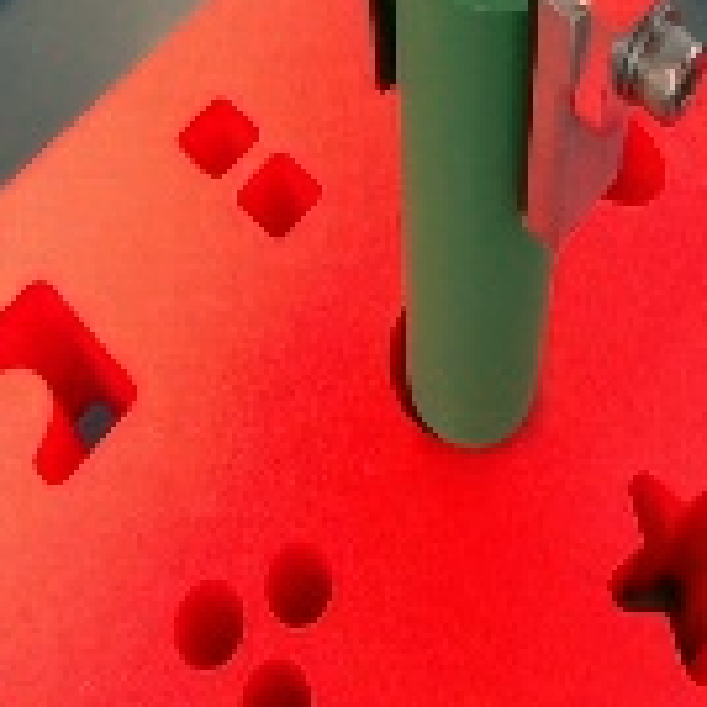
quick q: the spot at pixel 224,693 under 72 millimetres from the cam?
[A] No
[B] Yes
-> A
quick q: the spot at pixel 466,160 under 250 millimetres from the cam?
[A] No
[B] Yes
-> B
quick q: the spot at pixel 266,335 under 300 millimetres from the cam?
[A] Yes
[B] No
-> A
